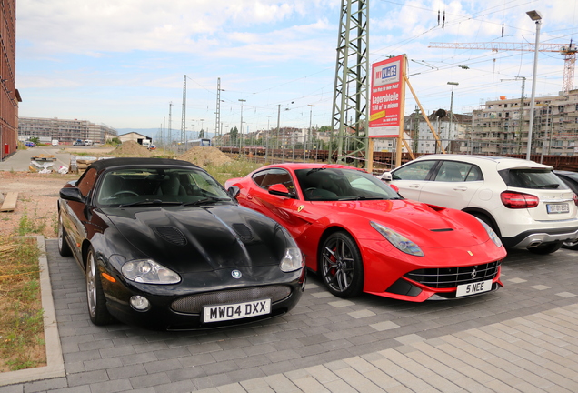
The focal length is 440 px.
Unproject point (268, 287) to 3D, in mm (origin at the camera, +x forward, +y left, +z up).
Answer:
(3475, 160, -715)

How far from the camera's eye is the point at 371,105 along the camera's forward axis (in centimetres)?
2247

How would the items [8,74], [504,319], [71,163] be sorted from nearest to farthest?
[504,319] < [71,163] < [8,74]

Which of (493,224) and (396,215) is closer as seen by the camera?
(396,215)

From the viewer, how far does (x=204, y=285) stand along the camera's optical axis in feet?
10.7

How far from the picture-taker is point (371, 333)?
12.5 feet

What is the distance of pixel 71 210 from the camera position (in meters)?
4.99

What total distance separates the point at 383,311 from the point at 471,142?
17.0 metres

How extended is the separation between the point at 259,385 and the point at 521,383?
1792 mm

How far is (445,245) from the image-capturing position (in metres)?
4.37

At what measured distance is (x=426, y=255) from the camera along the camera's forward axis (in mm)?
4203

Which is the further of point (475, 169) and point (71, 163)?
point (71, 163)

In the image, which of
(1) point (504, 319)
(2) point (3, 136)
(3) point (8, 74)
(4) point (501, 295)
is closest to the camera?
(1) point (504, 319)

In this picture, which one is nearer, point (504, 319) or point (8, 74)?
point (504, 319)

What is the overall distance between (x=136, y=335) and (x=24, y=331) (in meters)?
0.86

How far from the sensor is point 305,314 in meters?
4.21

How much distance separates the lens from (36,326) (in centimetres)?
356

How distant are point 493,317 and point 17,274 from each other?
502cm

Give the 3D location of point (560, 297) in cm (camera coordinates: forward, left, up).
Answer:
(506, -310, -116)

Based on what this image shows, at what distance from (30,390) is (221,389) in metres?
1.14

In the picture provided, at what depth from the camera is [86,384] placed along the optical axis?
2.79 m

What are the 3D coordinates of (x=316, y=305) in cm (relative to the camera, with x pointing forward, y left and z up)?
(447, -28, -110)

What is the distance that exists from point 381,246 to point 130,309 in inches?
92.5
